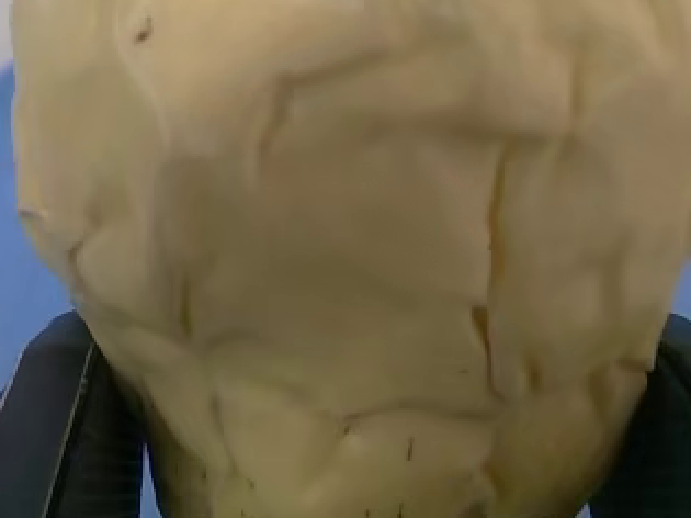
Query: Find the depth of the point at [360, 389]. Roughly is fine.
Result: Roughly 0.06 m
Query: How far away does the fruit seen at [382, 203] sit from the point where this was shot? Roughly is fine.
Result: Roughly 0.06 m
Query: Depth of the point at [349, 378] from the viewer? Roughly is fine.
Result: Roughly 0.06 m
